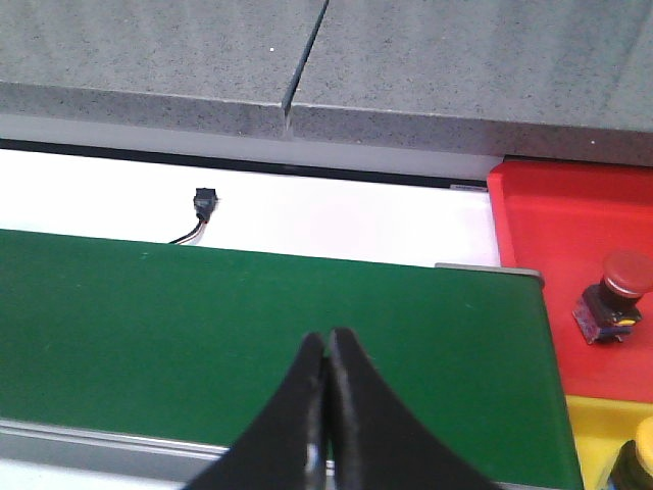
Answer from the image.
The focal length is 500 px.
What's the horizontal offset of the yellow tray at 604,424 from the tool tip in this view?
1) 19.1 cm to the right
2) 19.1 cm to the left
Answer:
1) 19.1 cm to the right
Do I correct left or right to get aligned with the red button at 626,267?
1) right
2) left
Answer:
1) right
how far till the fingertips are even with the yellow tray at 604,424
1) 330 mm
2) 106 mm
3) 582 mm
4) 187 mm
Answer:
4) 187 mm
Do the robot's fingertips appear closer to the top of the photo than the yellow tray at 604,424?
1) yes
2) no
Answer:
1) yes
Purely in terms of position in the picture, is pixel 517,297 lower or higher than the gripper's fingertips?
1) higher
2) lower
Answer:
1) higher
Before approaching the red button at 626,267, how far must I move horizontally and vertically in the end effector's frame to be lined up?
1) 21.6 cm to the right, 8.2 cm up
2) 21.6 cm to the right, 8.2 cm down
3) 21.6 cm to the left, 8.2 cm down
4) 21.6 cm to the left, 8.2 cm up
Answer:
2) 21.6 cm to the right, 8.2 cm down
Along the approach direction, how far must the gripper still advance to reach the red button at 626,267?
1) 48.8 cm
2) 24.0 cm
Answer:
2) 24.0 cm
